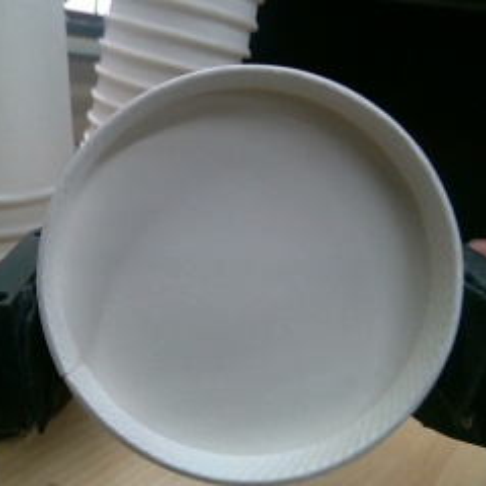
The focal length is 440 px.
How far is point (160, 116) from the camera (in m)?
0.076
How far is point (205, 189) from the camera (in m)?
0.080
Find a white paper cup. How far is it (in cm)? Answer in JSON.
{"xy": [250, 274], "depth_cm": 8.1}
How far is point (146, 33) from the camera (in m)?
0.223
